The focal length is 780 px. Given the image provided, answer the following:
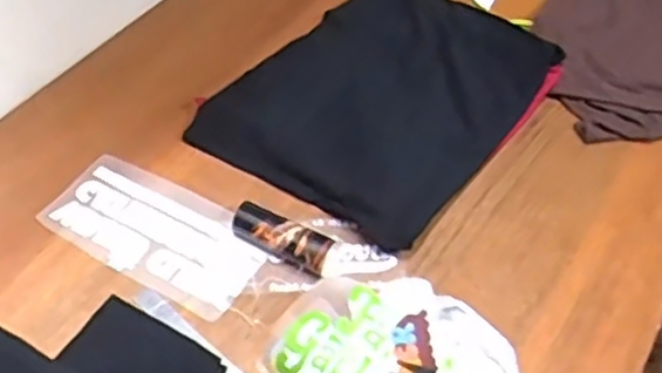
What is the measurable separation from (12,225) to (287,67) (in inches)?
17.78

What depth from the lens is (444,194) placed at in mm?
1071

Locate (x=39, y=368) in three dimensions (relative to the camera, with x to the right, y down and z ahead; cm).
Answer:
(-28.9, 18.1, 77.9)

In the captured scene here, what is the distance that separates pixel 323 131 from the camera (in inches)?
43.05

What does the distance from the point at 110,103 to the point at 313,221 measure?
0.343 m

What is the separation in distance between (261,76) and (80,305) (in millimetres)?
436

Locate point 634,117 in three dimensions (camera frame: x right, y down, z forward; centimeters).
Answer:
(46.1, -10.5, 118.7)

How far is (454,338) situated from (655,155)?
48.3 centimetres

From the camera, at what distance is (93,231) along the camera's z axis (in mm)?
997

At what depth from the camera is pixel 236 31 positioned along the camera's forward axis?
122.2 centimetres

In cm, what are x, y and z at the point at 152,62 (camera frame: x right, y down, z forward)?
(-26.1, -18.2, 114.2)

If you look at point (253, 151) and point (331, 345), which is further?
point (253, 151)

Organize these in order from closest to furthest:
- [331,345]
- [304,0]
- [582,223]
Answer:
[331,345]
[582,223]
[304,0]

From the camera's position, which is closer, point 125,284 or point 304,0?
point 125,284

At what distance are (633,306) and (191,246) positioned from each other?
0.563 metres

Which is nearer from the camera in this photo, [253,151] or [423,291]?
[423,291]

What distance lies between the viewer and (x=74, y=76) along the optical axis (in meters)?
1.115

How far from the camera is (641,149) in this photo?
3.802ft

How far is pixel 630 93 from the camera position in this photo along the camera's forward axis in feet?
3.950

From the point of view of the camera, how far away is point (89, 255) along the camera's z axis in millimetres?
972

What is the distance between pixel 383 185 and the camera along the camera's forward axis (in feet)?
3.415

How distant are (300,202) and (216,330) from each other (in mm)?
212

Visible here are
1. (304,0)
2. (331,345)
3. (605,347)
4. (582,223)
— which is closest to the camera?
(331,345)
